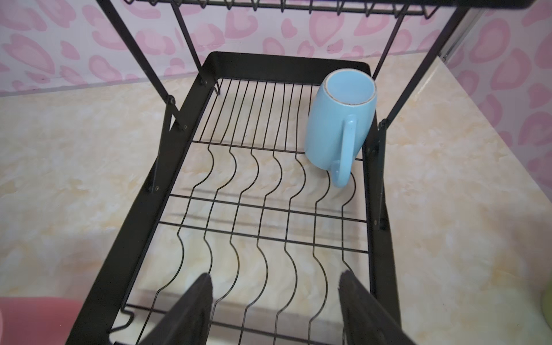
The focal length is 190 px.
Prompt: Is the spot at column 277, row 164 more distant from the camera than 20 centimeters?
[a] No [b] Yes
Response: b

Prompt: depth from camera for the spot at column 473, row 333
[a] 22 centimeters [b] 45 centimeters
Response: a

Prompt: Where along the depth axis is the spot at column 496, row 322, counting from the camera?
[a] 79 centimeters [b] 42 centimeters [c] 22 centimeters
Response: c

Prompt: What distance separates the spot at column 480, row 221 from the camera?
[a] 8 centimeters [b] 15 centimeters [c] 27 centimeters
Response: c

